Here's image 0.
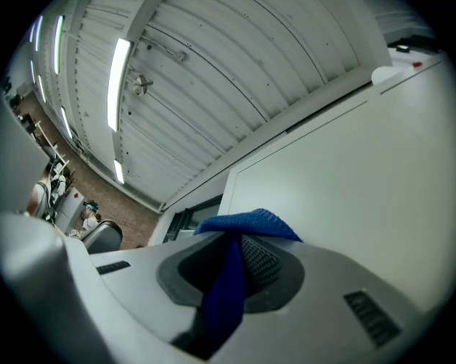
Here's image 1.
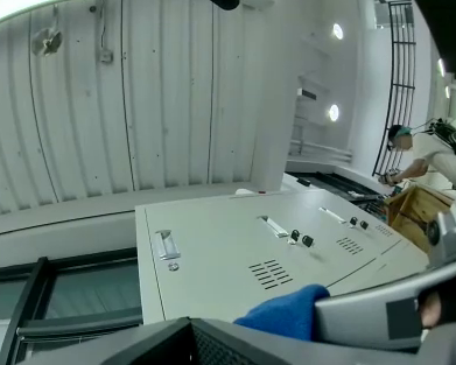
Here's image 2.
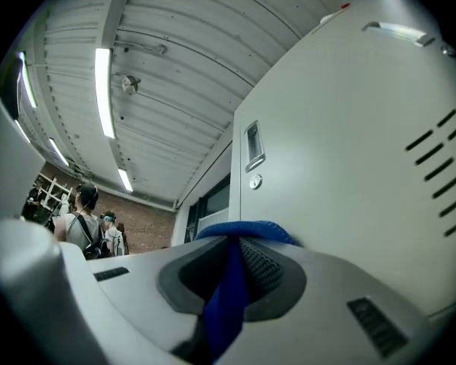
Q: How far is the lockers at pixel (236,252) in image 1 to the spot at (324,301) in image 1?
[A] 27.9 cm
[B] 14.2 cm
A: [A] 27.9 cm
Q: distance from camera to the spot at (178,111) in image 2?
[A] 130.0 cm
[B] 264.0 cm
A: [A] 130.0 cm
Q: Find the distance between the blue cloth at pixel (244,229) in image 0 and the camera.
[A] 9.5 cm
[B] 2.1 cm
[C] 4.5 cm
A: [A] 9.5 cm
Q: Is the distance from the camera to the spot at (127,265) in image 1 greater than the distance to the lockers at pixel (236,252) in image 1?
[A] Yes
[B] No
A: [A] Yes
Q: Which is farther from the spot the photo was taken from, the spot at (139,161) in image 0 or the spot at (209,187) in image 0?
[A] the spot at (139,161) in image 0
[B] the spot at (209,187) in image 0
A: [A] the spot at (139,161) in image 0
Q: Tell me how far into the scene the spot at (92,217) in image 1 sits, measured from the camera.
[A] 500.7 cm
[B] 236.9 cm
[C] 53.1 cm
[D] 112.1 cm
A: [D] 112.1 cm
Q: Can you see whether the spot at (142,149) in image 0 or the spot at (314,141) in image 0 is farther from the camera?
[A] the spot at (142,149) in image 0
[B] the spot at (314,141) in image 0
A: [A] the spot at (142,149) in image 0
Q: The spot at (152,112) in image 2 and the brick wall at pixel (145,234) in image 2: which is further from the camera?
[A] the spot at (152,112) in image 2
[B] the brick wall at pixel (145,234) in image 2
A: [B] the brick wall at pixel (145,234) in image 2
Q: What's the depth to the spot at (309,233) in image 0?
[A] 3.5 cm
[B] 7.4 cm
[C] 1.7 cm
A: [B] 7.4 cm
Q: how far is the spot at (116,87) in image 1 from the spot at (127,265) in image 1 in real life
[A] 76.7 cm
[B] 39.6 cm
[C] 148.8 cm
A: [C] 148.8 cm
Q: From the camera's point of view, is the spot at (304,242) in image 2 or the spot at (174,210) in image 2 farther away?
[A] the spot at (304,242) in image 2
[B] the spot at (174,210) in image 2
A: [B] the spot at (174,210) in image 2
